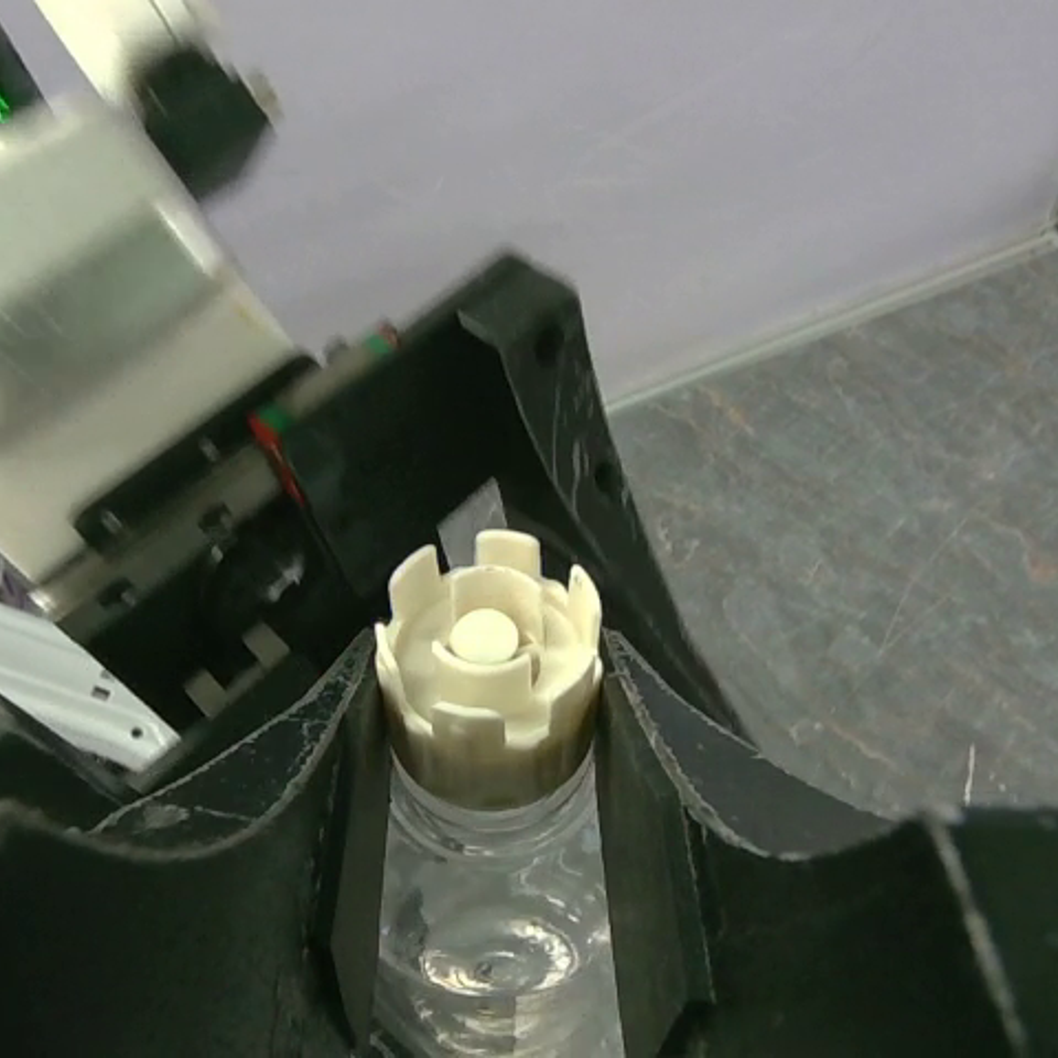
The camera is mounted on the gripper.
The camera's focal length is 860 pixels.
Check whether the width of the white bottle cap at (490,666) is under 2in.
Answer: yes
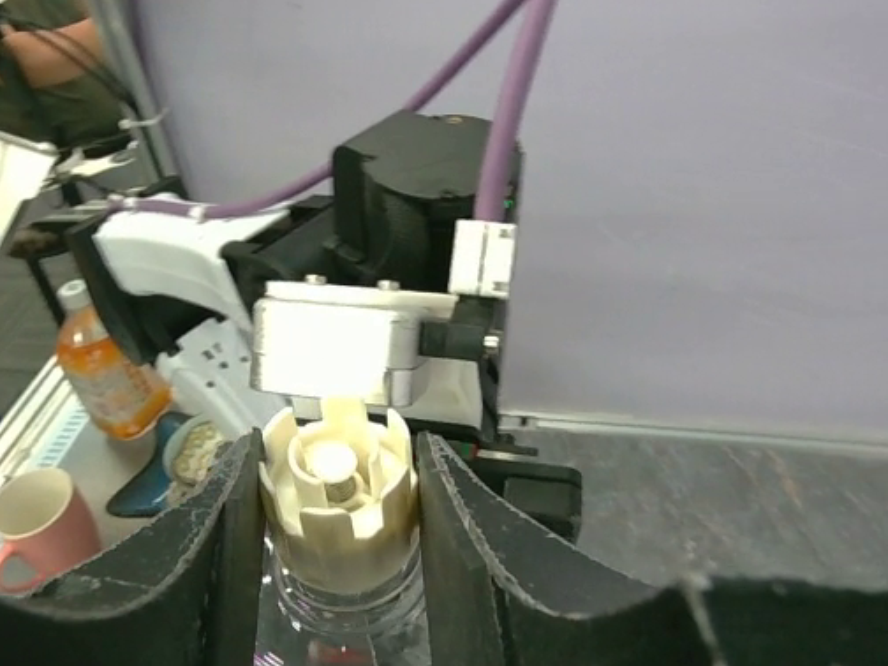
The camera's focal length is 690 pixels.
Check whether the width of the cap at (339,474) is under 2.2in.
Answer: yes
